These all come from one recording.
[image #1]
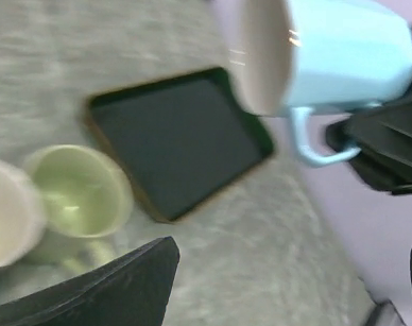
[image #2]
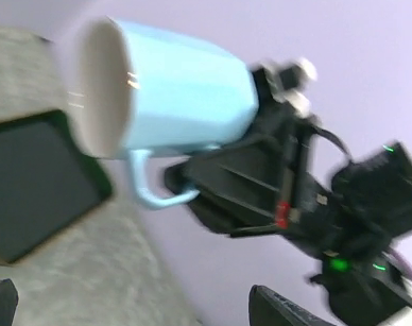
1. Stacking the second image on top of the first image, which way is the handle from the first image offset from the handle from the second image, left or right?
right
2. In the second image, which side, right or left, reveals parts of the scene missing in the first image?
right
